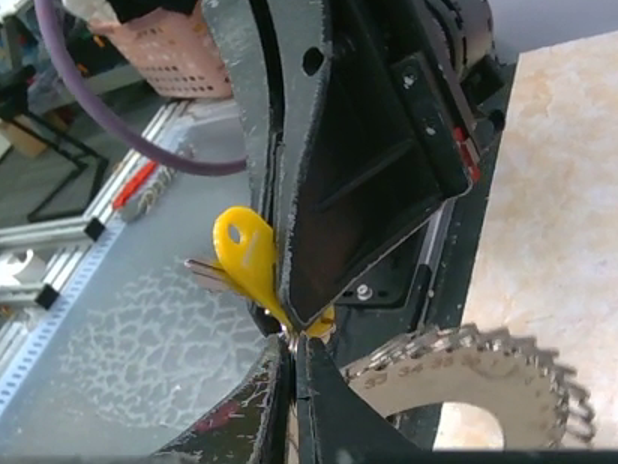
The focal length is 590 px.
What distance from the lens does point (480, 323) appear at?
451 mm

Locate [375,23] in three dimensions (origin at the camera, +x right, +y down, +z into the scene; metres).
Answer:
(0.022, -0.068, 0.197)

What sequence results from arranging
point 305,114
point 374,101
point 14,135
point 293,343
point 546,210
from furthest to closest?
1. point 14,135
2. point 546,210
3. point 374,101
4. point 305,114
5. point 293,343

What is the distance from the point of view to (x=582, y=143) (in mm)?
533

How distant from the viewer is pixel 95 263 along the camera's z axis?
2.578 ft

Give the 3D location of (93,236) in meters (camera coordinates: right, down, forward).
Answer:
(-0.301, 0.007, 0.824)

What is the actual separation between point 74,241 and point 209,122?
269mm

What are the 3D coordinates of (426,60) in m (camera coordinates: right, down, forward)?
(0.039, -0.056, 0.196)

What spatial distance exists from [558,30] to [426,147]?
59.6cm

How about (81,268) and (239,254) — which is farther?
(81,268)

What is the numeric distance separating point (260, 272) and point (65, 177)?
10.880ft

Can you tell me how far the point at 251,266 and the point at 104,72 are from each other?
3385mm

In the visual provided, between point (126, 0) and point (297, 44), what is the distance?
75.6 centimetres

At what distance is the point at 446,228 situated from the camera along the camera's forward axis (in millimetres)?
549

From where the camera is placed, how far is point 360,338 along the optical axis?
0.492 metres

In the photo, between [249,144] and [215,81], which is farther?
[215,81]

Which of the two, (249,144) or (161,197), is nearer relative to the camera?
(249,144)

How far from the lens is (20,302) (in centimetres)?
76.5

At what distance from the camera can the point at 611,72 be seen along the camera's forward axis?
0.580m

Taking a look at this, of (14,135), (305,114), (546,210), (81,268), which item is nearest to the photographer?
(305,114)

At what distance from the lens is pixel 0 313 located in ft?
2.609

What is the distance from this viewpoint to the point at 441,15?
0.233m

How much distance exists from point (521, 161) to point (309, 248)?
44.1cm
